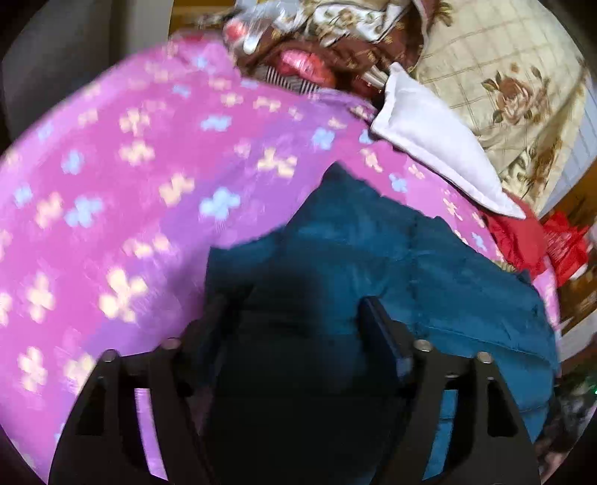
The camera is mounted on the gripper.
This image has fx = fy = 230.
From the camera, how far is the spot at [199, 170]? Around 21 cm
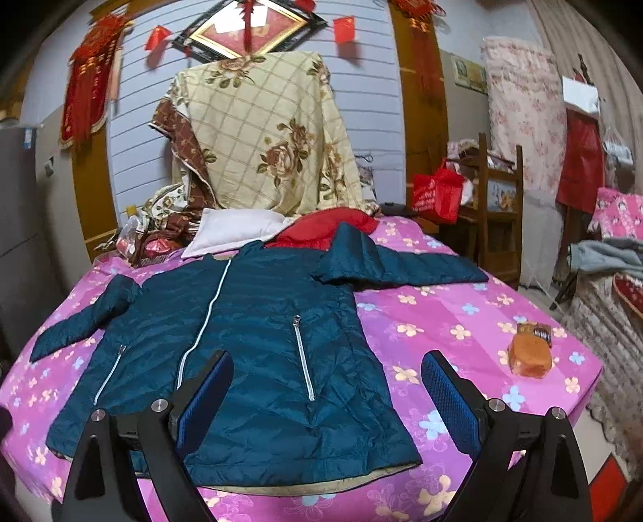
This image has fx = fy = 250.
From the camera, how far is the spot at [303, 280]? Around 54 cm
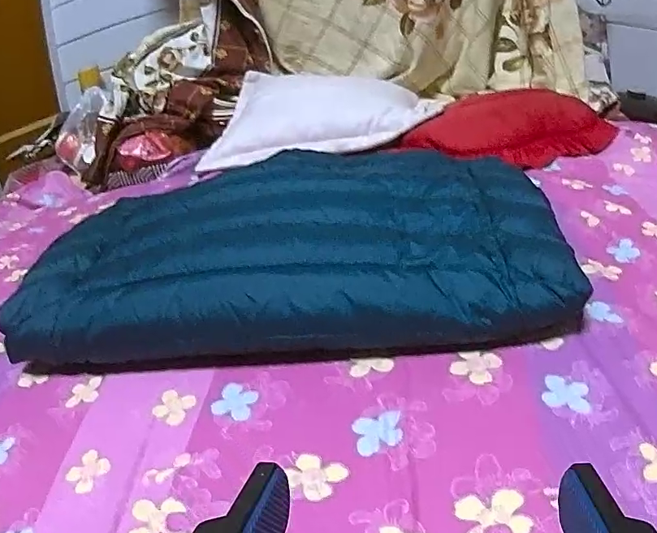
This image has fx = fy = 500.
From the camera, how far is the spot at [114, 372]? Around 43 cm
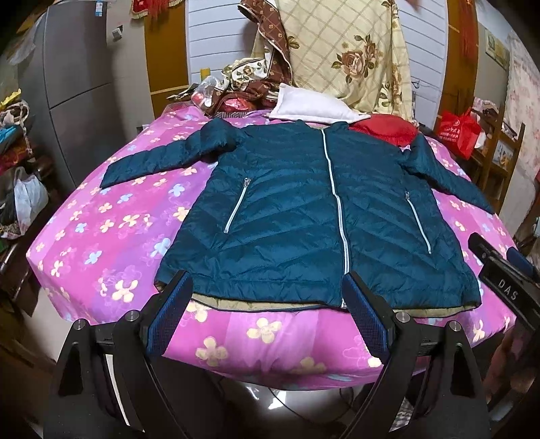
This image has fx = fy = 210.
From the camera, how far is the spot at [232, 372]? Around 20 cm
